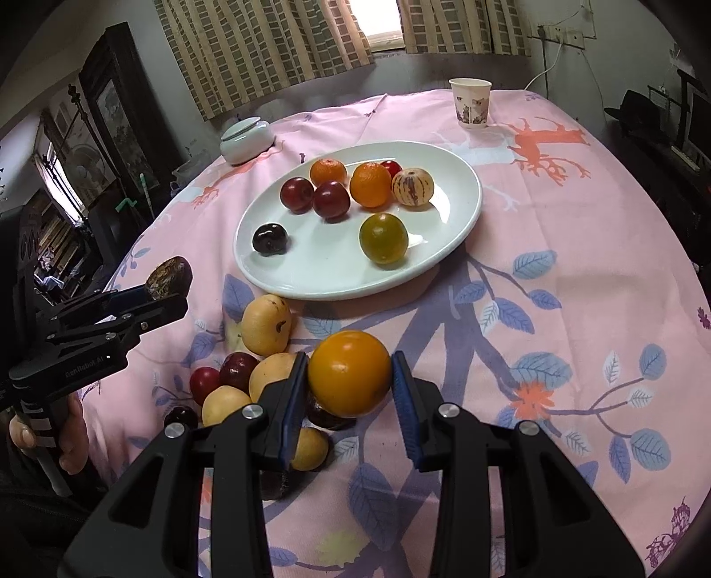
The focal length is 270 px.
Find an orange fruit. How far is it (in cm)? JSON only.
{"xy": [349, 371], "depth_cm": 10.2}
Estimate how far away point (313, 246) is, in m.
0.264
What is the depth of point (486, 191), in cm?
25.1
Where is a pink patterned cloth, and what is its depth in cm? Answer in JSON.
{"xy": [556, 276], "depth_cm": 16.5}
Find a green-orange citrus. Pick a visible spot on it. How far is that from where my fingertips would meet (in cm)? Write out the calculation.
Where the fingertips would meet: at (354, 366), depth ≈ 12.9 cm
Green-orange citrus: at (383, 238), depth ≈ 19.9 cm
Ahead = object depth − fingertip depth = 19.9 − 12.9 = 7.0 cm
Right of the fingertips ≈ 2.2 cm
Down from the fingertips ≈ -7.5 cm
Distance = √(ahead² + right² + down²) = √(7.0² + 2.2² + (-7.5)²) = 10.5 cm
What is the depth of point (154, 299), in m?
0.159
